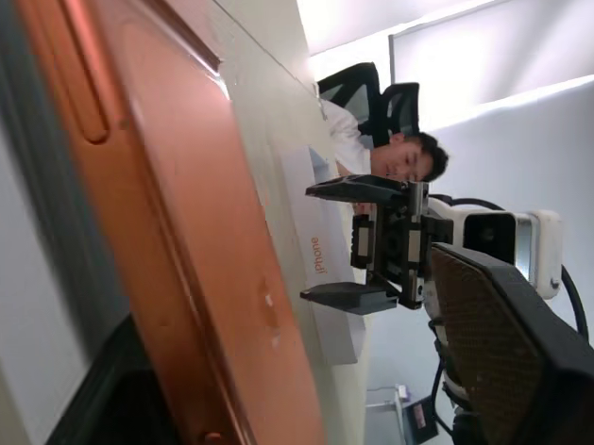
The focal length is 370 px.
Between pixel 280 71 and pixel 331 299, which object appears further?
pixel 280 71

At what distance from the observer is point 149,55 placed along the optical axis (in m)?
0.08

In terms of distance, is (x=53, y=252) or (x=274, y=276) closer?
(x=53, y=252)

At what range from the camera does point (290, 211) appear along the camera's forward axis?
1.031ft

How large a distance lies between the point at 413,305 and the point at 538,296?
16.5cm

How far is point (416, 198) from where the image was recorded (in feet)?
0.74

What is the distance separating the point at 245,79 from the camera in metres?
0.27

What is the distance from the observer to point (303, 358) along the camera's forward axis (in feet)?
0.45

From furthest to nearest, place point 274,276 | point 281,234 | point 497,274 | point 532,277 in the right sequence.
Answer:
point 281,234 > point 532,277 > point 274,276 > point 497,274

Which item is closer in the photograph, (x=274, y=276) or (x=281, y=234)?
(x=274, y=276)

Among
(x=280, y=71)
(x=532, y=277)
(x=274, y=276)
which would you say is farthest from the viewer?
(x=280, y=71)

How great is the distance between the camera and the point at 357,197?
21.4 cm

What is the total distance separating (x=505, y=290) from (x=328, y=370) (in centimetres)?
26.7

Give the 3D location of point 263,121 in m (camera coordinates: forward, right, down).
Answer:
(0.290, -0.027, -0.080)

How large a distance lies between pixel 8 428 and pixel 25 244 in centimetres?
3.6

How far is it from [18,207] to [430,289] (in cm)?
21.4

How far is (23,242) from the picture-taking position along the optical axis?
0.08 metres

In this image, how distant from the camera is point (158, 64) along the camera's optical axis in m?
0.09

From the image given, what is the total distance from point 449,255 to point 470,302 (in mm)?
16

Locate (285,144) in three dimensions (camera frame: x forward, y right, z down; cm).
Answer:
(34.3, -1.0, -7.2)

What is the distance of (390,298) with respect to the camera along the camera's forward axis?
0.23 m

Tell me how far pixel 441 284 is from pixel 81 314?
0.09 metres

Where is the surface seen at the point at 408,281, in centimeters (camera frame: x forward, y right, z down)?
(22.8, 6.9, 3.6)
